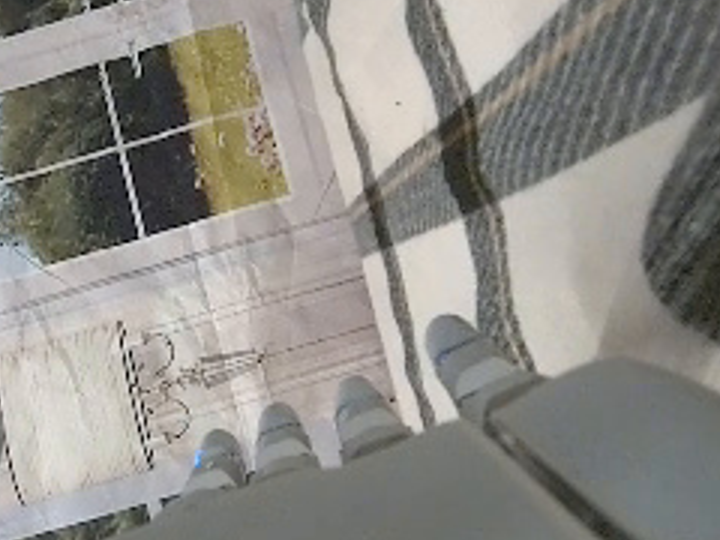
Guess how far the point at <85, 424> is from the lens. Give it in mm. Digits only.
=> 482
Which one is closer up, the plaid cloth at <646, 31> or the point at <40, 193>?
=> plaid cloth at <646, 31>
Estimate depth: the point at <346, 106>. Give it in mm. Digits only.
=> 450
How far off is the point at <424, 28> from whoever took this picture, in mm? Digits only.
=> 304
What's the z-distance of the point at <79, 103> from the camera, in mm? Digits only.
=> 530
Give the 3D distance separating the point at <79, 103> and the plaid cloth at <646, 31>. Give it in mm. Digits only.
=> 465
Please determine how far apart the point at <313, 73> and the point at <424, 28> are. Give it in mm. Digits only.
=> 222
